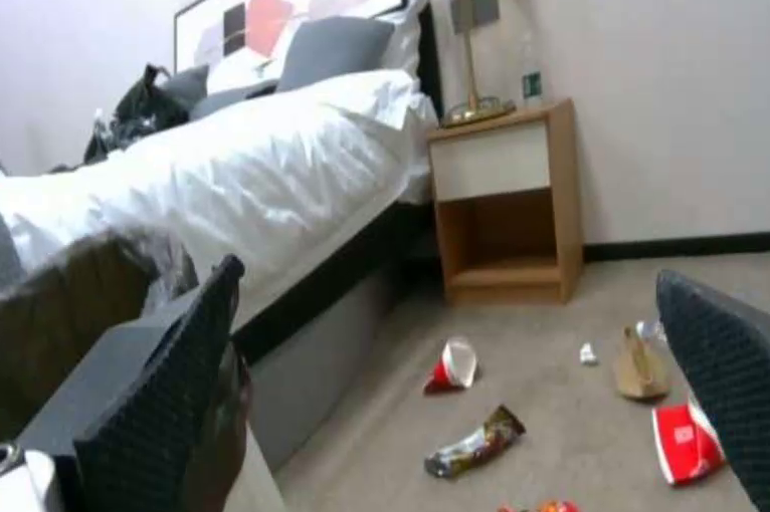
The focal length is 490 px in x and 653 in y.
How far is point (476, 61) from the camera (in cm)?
165.1
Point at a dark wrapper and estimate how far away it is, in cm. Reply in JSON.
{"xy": [494, 437], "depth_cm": 94.1}
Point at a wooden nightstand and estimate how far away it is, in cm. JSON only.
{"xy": [504, 171], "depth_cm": 140.0}
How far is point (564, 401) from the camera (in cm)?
103.7
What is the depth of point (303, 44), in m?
1.632
